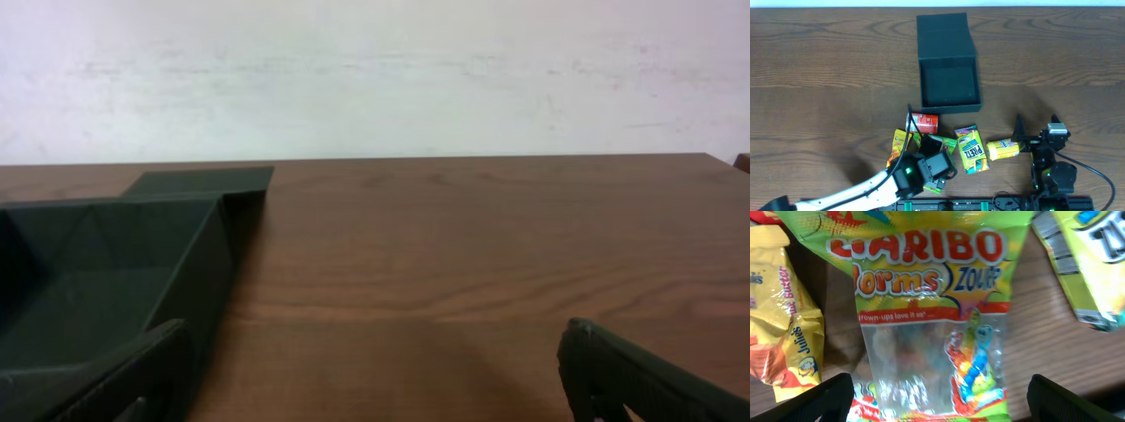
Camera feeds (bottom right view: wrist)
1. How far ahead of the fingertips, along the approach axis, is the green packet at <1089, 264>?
Estimated 5.3 centimeters.
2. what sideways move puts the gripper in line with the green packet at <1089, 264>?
9.7 centimeters to the right to line up with the green packet at <1089, 264>.
